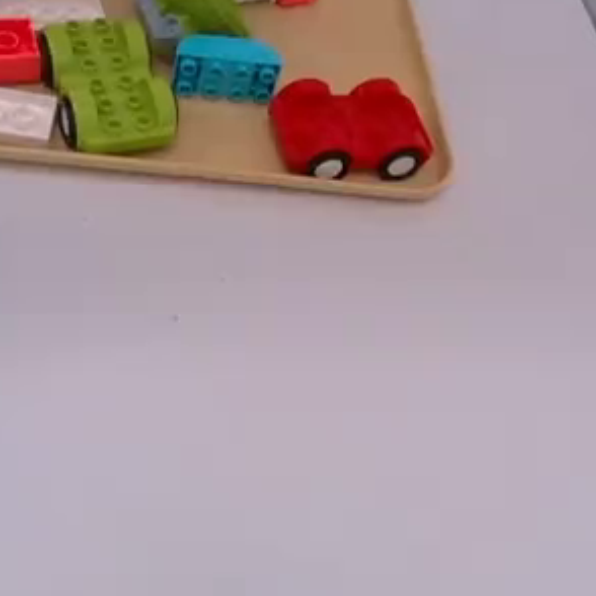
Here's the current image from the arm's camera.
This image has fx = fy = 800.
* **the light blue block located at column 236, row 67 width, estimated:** 1.4 in
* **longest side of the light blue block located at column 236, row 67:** 2.5 in
